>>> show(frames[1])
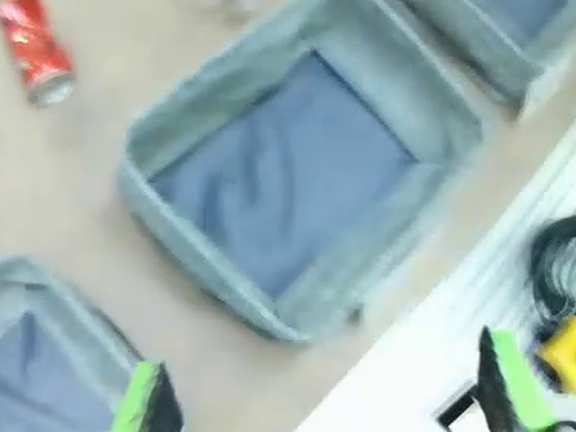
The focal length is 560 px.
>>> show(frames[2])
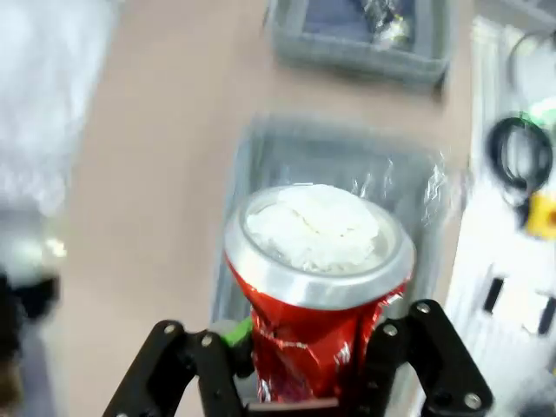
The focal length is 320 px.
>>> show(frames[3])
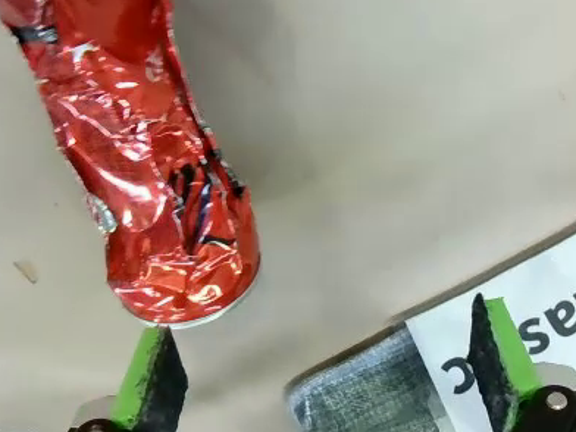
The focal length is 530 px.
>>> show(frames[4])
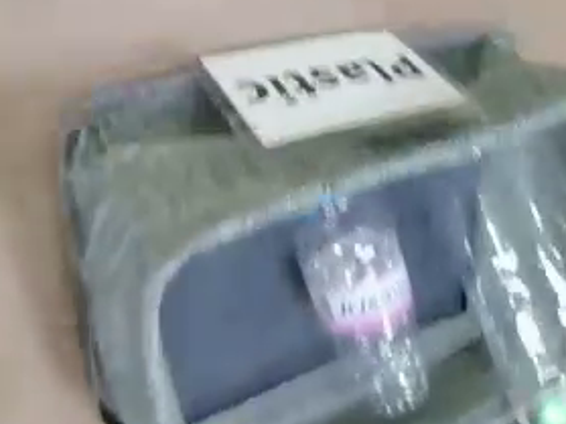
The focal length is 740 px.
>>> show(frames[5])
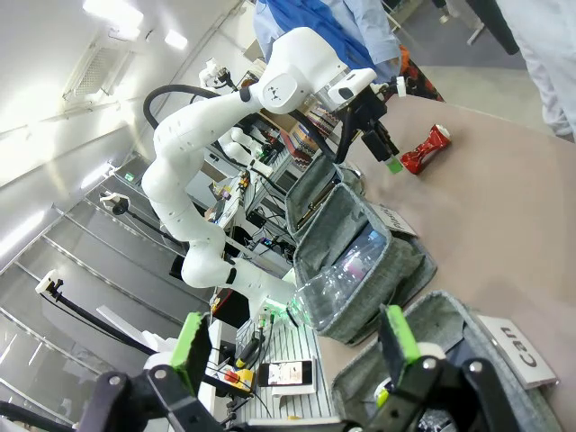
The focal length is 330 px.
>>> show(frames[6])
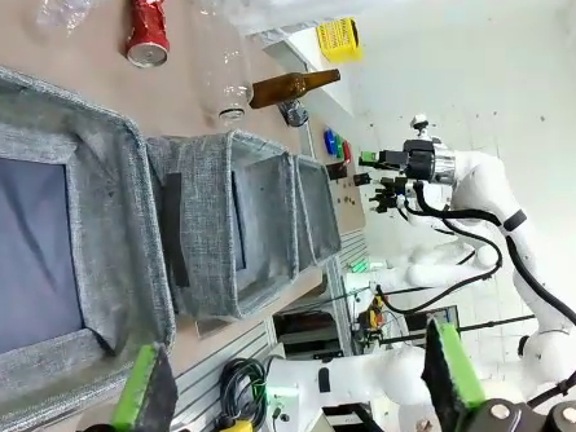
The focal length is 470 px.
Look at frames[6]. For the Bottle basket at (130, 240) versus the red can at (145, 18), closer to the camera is the Bottle basket.
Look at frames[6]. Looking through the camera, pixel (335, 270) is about 85.8 inches away.
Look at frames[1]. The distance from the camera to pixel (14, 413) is 16.9 inches.
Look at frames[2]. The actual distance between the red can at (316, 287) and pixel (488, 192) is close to 22.0 inches.
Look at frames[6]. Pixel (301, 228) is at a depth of 34.7 inches.
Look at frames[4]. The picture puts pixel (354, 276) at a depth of 15.1 inches.
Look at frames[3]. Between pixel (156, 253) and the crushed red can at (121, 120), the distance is 1.6 inches.
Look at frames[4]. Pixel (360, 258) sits 15.2 inches from the camera.
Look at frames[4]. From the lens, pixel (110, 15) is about 12.8 inches away.
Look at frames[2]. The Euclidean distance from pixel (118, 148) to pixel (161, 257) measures 7.1 inches.
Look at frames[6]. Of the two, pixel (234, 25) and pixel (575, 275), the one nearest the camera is pixel (234, 25).
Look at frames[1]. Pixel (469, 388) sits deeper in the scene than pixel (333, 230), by 4.3 inches.
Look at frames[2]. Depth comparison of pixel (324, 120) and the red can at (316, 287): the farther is pixel (324, 120).
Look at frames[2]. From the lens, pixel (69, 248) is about 17.4 inches away.
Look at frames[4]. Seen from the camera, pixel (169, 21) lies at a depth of 13.4 inches.
